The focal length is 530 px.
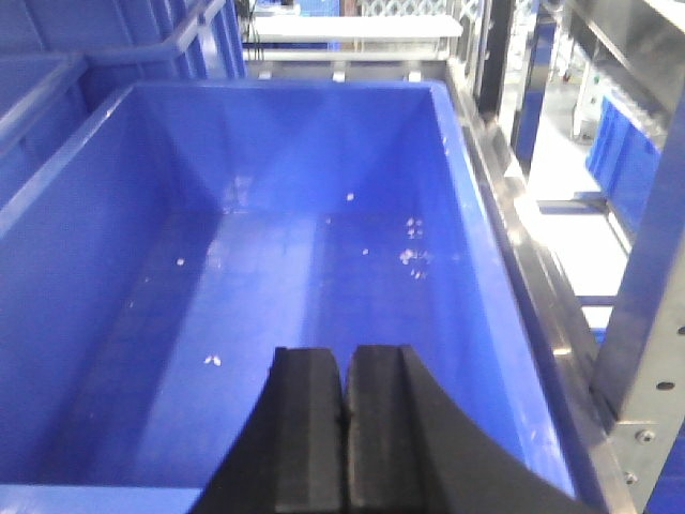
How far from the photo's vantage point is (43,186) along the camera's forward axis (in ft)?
1.36

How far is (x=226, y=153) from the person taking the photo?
61.6 cm

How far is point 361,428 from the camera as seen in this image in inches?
3.39

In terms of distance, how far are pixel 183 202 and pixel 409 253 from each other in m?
0.28

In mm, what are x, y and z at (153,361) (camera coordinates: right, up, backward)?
(-171, -111, -481)

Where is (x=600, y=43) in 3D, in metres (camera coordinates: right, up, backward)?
(0.310, 0.235, -0.645)

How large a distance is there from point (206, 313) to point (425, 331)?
216mm

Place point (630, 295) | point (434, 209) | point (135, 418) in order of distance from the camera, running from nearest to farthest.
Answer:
point (630, 295) → point (135, 418) → point (434, 209)

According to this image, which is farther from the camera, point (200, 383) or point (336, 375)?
point (200, 383)

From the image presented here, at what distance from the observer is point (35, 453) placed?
0.40 metres

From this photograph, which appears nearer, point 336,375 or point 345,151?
point 336,375

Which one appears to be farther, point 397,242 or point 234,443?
point 397,242

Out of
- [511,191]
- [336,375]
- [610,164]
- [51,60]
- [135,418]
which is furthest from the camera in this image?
[610,164]

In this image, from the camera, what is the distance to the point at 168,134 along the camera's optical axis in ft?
1.99

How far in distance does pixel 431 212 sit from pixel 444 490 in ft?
1.57

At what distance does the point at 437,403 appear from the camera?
89 millimetres

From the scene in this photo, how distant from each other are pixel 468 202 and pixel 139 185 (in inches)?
14.37

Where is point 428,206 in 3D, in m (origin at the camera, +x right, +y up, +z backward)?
(0.089, 0.034, -0.550)

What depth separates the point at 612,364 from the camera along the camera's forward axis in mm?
400

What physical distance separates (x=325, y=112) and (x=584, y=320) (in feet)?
1.10

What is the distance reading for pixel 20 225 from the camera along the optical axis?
1.260ft

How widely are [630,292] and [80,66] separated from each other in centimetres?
55.1

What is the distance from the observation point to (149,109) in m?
0.59
